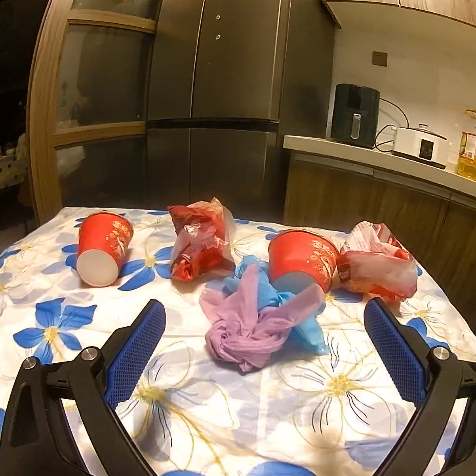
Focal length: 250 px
more distant of the blue-flower cloth at pixel [195, 404] / the dark fridge at pixel [226, 96]: dark fridge
the red crumpled bag at pixel [202, 242]/the blue bag at pixel [305, 329] closer to camera: blue bag
the red-and-white wrapper at pixel [377, 266] or the pink bag at pixel [246, 333] farther away: red-and-white wrapper
the red paper cup at pixel [305, 258] depth value (cm): 23.5
the red crumpled bag at pixel [202, 242] - width (cm): 6.5
